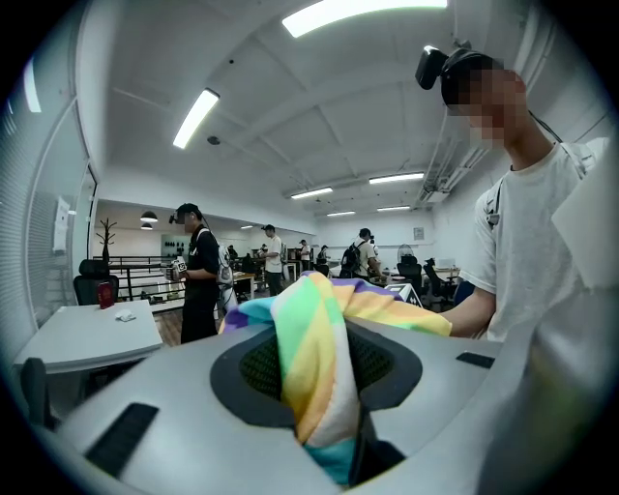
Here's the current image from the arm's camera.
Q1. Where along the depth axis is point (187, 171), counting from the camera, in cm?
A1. 240.2 cm

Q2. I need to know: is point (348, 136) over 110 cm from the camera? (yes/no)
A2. yes

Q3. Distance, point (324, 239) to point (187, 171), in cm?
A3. 490.5 cm

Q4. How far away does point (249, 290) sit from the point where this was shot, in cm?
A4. 304.4 cm

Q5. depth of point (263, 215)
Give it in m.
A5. 4.457 m

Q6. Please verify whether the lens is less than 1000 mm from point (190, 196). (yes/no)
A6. no

